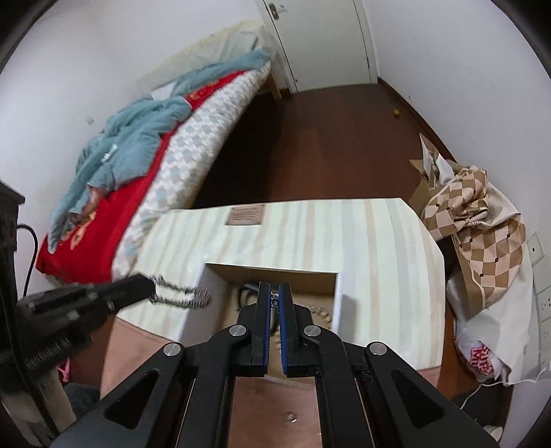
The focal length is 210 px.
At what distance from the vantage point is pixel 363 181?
3.132 feet

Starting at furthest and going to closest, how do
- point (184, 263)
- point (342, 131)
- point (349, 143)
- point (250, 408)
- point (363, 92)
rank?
1. point (363, 92)
2. point (342, 131)
3. point (349, 143)
4. point (184, 263)
5. point (250, 408)

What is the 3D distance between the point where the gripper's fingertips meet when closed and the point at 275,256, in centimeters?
20.1

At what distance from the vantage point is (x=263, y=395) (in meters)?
0.217

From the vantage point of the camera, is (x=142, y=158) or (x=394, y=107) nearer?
(x=142, y=158)

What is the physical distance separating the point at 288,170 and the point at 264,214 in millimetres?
836

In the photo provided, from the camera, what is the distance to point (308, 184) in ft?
3.435

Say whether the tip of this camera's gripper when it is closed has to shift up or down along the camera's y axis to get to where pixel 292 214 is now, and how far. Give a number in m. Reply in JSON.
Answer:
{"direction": "up", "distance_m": 0.071}

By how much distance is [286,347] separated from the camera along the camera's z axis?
7.3 centimetres

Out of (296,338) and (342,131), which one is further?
(342,131)

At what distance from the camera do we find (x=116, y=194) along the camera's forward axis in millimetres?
594

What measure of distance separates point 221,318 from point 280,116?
1.719m

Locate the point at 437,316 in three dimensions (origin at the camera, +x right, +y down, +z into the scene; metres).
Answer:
(0.213, 0.107, 0.201)

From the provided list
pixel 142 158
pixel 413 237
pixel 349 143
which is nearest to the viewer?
pixel 413 237

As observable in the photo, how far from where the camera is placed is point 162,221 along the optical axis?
1.570 ft

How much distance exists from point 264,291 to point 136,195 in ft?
1.957

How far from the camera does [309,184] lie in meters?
1.042

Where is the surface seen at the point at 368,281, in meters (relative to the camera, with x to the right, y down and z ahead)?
(0.127, 0.064, 0.263)

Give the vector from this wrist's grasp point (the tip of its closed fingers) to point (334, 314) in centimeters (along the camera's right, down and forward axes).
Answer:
(5.7, 4.1, 6.0)

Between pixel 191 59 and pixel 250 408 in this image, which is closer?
pixel 250 408

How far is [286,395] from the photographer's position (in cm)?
21.1

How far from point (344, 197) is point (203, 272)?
2.686ft

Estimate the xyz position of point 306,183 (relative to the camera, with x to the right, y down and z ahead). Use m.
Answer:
(0.166, -0.258, 1.056)

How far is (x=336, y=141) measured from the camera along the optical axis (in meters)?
1.186

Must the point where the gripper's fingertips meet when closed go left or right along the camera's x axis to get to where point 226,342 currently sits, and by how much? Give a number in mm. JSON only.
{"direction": "left", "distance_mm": 19}

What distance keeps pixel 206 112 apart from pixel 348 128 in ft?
3.019

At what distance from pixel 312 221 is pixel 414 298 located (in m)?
0.200
